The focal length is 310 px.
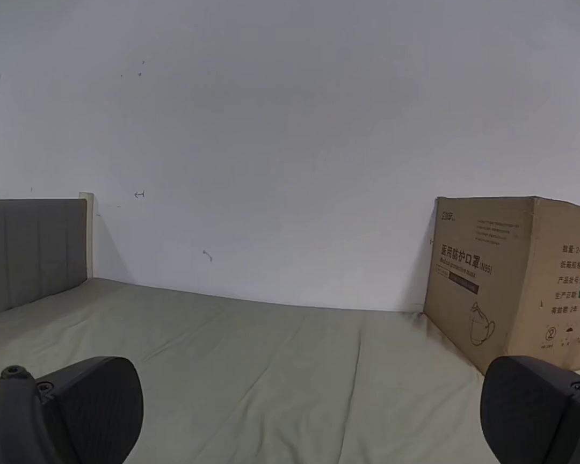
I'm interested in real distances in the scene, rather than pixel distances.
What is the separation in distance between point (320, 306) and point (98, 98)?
55.54 inches

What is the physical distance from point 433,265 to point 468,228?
299mm

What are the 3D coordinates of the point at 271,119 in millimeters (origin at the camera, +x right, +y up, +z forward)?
(-78, 450, 1168)

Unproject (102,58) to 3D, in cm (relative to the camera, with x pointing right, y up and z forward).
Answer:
(-94.8, 84.2, 117.2)

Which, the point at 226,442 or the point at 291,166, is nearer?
the point at 226,442

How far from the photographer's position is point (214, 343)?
0.813 metres

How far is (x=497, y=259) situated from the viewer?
71.4 centimetres

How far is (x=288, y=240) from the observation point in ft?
3.980

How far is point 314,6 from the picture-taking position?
110.4 cm

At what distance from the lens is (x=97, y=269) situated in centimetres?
126.4

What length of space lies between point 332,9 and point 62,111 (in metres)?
1.412

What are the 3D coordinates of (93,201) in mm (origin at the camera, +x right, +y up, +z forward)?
(-919, 130, 1233)

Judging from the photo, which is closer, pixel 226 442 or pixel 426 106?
pixel 226 442

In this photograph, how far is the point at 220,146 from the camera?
1.188 m

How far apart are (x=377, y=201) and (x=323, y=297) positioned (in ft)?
1.477

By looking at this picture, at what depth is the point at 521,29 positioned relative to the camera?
1034mm

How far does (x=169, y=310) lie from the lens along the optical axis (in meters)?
1.007

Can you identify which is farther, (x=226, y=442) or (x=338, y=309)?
(x=338, y=309)

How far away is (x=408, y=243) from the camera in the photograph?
1.193 meters

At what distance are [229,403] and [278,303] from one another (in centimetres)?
69.4

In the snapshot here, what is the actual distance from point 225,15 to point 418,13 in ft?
2.910
